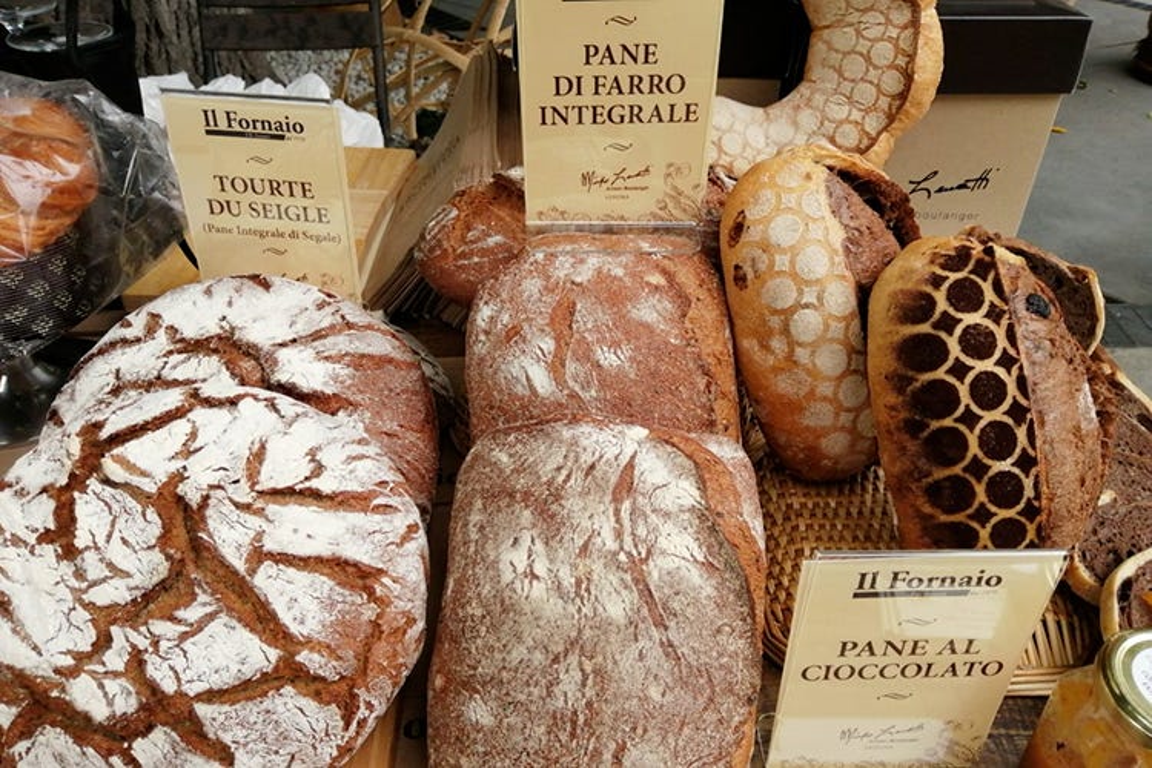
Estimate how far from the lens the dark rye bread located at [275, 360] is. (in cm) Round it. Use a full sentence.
Measured from the camera, the dark rye bread located at [275, 360] is 88 cm away.
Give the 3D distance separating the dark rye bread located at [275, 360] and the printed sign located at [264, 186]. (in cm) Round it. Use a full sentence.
Going straight from the dark rye bread located at [275, 360] to the printed sign located at [264, 186] covers 13 cm.
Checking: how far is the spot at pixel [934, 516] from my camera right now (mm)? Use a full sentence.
The spot at pixel [934, 516] is at a depth of 832 mm.
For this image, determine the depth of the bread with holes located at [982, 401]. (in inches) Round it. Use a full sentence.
From the lens, the bread with holes located at [982, 401] is about 32 in away.
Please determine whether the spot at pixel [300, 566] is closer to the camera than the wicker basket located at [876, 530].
Yes.
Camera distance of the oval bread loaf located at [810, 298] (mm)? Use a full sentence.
The oval bread loaf located at [810, 298] appears at a camera distance of 867 mm.
